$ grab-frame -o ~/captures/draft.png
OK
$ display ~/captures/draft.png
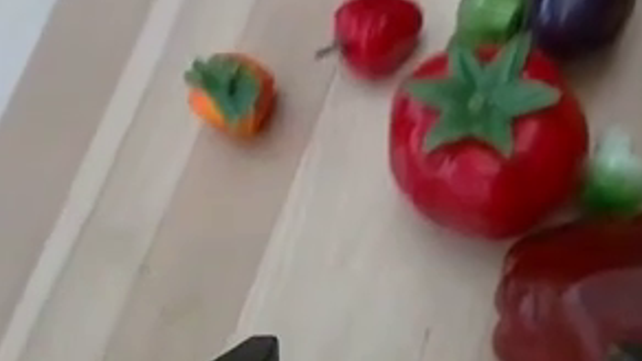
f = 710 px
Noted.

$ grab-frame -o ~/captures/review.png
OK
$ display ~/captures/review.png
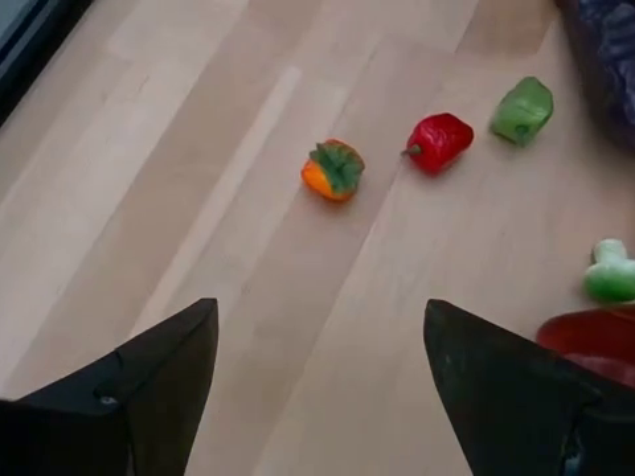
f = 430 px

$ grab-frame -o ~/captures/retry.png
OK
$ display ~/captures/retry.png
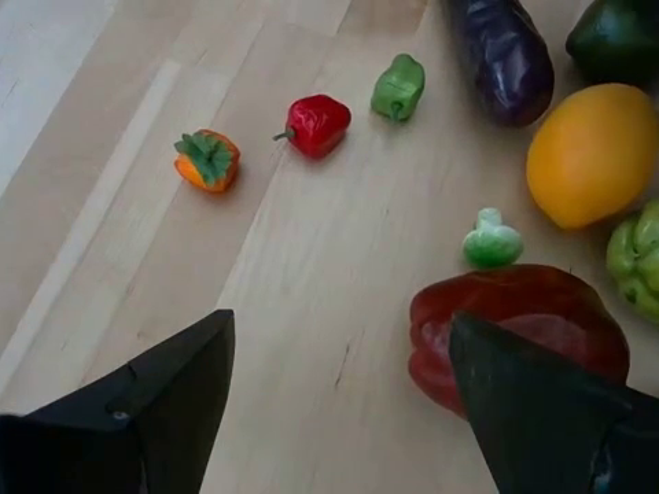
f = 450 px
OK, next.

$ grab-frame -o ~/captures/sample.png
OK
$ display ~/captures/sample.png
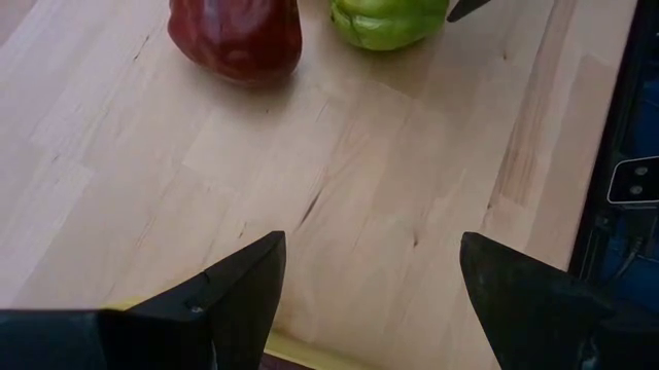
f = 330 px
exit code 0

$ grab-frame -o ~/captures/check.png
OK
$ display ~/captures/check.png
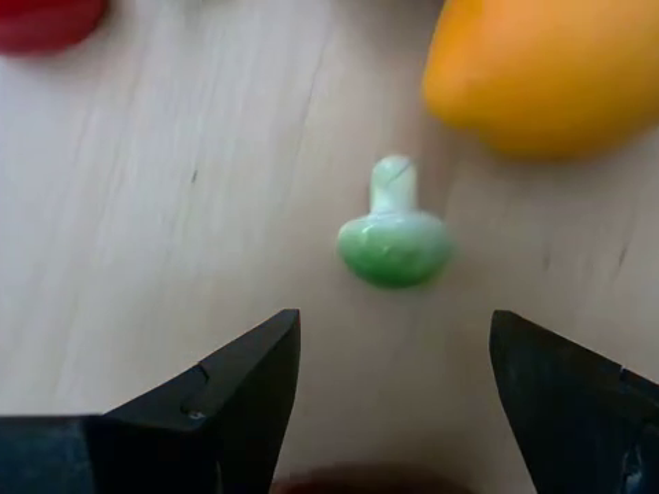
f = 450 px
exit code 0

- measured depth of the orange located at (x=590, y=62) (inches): 3.3
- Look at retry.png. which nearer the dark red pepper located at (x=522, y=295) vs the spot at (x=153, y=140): dark red pepper located at (x=522, y=295)
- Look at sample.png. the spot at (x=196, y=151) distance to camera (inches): 9.5
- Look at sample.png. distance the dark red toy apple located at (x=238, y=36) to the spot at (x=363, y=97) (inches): 4.6
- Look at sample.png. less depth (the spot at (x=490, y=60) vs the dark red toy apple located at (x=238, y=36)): dark red toy apple located at (x=238, y=36)
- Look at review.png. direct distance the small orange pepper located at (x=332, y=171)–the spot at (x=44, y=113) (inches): 7.7
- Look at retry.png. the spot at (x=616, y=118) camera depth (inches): 8.7
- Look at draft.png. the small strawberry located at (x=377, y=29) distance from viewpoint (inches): 11.4
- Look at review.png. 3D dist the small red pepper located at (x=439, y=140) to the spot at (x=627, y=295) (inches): 4.8
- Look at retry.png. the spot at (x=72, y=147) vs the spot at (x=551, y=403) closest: spot at (x=551, y=403)
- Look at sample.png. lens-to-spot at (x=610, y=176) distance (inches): 11.9
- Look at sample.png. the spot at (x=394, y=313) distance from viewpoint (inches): 10.1
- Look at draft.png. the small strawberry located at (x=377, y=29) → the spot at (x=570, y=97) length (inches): 3.5
